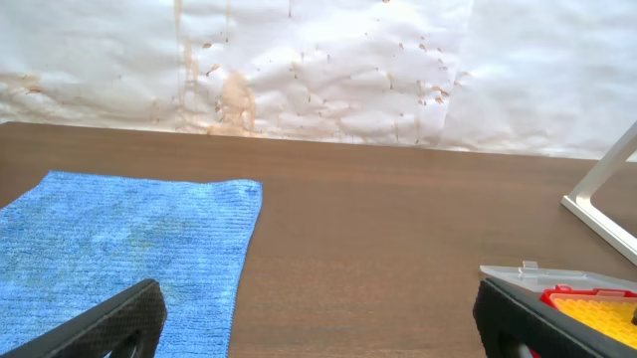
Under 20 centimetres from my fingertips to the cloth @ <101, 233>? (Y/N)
N.
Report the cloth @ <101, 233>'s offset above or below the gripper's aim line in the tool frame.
13.6 centimetres down.
